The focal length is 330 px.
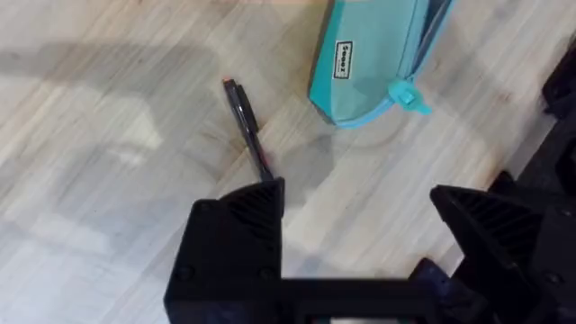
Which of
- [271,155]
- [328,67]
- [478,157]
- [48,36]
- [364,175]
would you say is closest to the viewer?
[48,36]

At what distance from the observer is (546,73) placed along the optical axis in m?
0.486

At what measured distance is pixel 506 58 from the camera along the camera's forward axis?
447 millimetres

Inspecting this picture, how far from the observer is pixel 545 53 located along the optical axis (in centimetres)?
47.8

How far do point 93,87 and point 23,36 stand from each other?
0.055 meters

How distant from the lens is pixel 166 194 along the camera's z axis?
0.973 ft

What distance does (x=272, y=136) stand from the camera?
329 millimetres

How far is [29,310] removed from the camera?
0.878 ft

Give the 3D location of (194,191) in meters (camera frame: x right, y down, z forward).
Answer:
(-0.085, 0.024, 0.306)

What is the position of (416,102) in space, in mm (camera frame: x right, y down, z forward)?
(104, -50, 260)

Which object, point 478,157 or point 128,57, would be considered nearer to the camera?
point 128,57

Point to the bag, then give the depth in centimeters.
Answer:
(373,49), 27.1 centimeters

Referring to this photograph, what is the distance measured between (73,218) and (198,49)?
0.177 metres

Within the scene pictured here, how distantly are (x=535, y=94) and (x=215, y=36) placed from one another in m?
0.472

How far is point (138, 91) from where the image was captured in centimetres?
27.5

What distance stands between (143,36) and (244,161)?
0.138 m

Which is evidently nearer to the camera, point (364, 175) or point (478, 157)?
point (364, 175)

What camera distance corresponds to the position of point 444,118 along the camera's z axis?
0.417m
